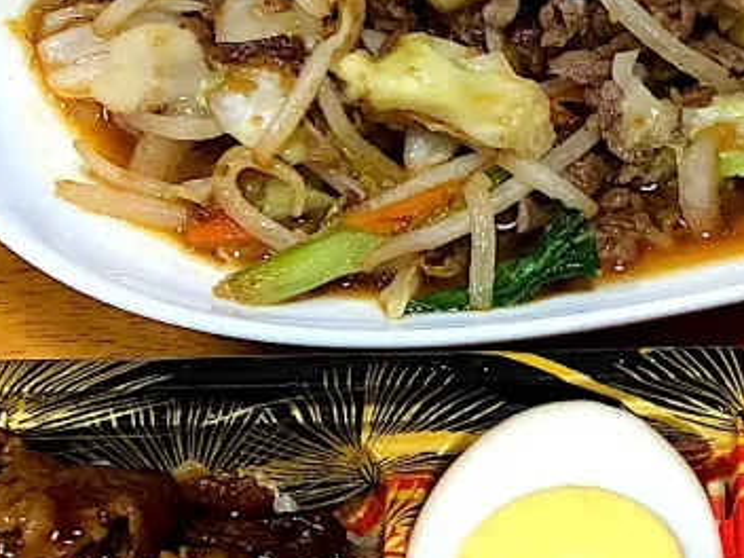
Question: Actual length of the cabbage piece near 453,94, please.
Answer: Approximately 38 millimetres.

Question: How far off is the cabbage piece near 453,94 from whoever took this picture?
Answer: Approximately 395 millimetres.

